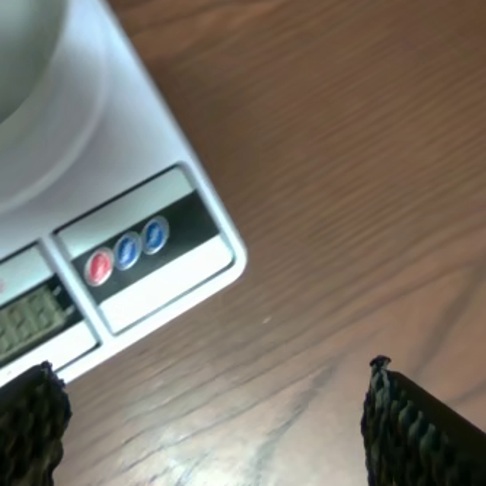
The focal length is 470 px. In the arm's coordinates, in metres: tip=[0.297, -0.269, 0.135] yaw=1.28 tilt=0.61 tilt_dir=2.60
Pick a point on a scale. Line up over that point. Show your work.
Scale: at (22, 274)
Going straight down, the gripper lands at: (167, 337)
Gap right in the image ≈ -0.065 m
Gap up in the image ≈ 0.030 m
Image right, in the arm's axes = (cos(yaw), sin(yaw)) = (cos(1.28), sin(1.28)) = (0.287, 0.958)
Image up, in the arm's axes = (-sin(yaw), cos(yaw)) = (-0.958, 0.287)
Move = gap right · image right + gap up · image up = -0.065 · (0.287, 0.958) + 0.030 · (-0.958, 0.287) = (-0.047, -0.054) m
Goal = tip + move = (0.297, -0.269) + (-0.047, -0.054) = (0.250, -0.323) m
Distance to move = √((-0.047)² + (-0.054)²) = 0.072 m
Lined up to begin with (within 0.02 m)? 0.072 ≥ 0.02, so no
